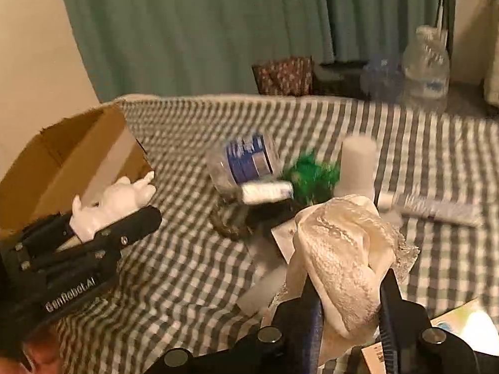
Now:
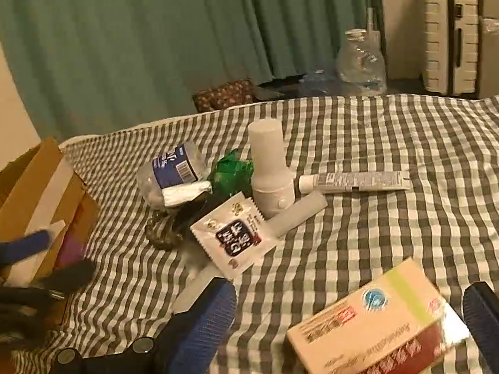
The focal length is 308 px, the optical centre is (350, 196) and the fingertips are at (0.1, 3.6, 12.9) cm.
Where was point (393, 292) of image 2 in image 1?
[459, 327]
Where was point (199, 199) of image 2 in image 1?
[282, 203]
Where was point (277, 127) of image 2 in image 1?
[373, 148]
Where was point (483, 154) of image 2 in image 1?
out of view
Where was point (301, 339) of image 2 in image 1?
[374, 357]
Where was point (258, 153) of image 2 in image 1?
[349, 169]
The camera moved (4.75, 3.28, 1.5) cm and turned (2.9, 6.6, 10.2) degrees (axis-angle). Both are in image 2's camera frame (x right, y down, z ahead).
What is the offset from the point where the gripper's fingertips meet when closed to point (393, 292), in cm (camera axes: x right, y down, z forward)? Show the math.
Match in image 1: (459, 327)
Lens distortion: too large to triangulate
Estimated depth ~ 19.9 cm
Right of the camera ~ 2.9 cm
Down from the camera ~ 6.5 cm
From the fingertips = (right, down, depth) - fingertips = (2.9, 6.5, 19.9) - (0.1, 3.6, 12.9) = (2.8, 2.9, 7.0) cm
Between the fingers? no
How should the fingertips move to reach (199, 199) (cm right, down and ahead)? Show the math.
Match in image 1: (282, 203)
Lens distortion: too large to triangulate
Estimated depth ~ 28.2 cm
Right of the camera ~ -15.1 cm
Down from the camera ~ 0.3 cm
From the fingertips = (right, down, depth) - fingertips = (-15.1, 0.3, 28.2) - (0.1, 3.6, 12.9) = (-15.2, -3.3, 15.3) cm
Between the fingers? no
